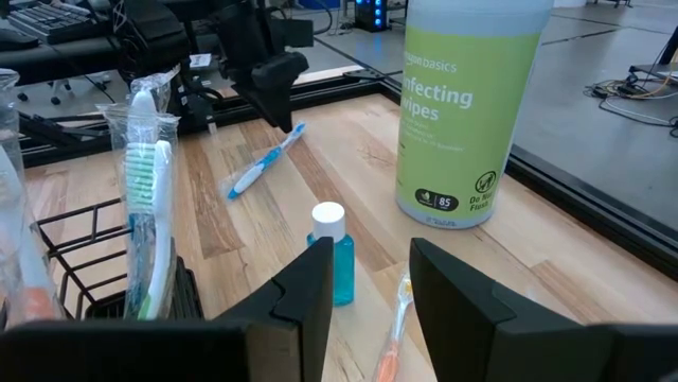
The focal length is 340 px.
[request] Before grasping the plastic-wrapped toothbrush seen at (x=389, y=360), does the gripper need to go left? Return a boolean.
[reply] False
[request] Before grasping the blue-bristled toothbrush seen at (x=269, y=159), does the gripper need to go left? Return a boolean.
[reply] True
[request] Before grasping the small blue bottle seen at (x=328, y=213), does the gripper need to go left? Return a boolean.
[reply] True
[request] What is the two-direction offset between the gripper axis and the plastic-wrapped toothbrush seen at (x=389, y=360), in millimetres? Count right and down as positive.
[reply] (25, 139)
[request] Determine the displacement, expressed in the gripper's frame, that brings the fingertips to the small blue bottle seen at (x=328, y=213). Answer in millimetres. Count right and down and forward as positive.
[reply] (-17, 41, 119)
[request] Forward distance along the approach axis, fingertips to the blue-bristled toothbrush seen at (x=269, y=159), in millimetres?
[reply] 345
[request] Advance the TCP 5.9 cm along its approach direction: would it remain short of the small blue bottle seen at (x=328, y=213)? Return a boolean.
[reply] True
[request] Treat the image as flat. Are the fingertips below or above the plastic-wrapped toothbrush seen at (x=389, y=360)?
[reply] Above
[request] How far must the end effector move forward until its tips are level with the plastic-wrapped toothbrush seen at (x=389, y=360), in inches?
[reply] 3.5
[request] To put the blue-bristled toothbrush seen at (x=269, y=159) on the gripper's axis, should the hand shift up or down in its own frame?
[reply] down
